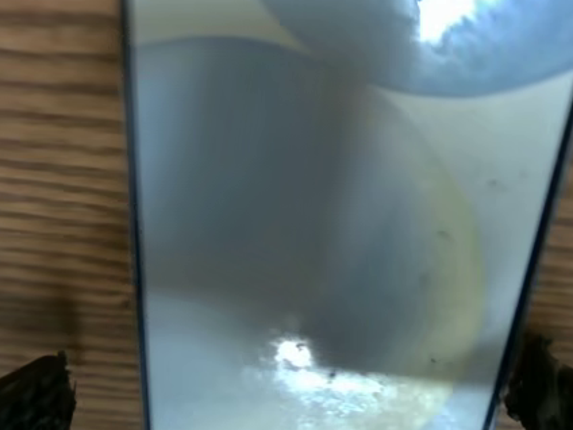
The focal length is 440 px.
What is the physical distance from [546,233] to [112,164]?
0.087 metres

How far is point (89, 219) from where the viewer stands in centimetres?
9.1

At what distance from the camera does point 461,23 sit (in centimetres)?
6.9

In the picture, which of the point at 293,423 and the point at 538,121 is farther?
the point at 293,423

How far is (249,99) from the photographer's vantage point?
0.075m

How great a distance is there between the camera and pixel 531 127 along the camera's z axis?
0.243 feet

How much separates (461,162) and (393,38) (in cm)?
2.4

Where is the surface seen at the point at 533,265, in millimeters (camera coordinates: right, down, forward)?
(48, 10, 85)

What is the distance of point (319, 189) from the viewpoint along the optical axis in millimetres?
79

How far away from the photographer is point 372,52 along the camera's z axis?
0.071 metres

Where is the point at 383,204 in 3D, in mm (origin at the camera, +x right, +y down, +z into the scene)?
(17, -2, 79)

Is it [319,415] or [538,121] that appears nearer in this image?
[538,121]

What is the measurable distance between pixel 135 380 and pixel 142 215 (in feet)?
0.151

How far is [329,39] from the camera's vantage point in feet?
0.234

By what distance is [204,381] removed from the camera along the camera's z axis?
3.66 inches

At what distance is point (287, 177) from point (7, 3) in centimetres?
6.0

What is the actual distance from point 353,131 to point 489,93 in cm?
2.3

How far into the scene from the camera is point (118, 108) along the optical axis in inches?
3.32

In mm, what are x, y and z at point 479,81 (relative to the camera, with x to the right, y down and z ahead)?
(31, -22, 72)

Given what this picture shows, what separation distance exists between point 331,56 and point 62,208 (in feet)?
0.205
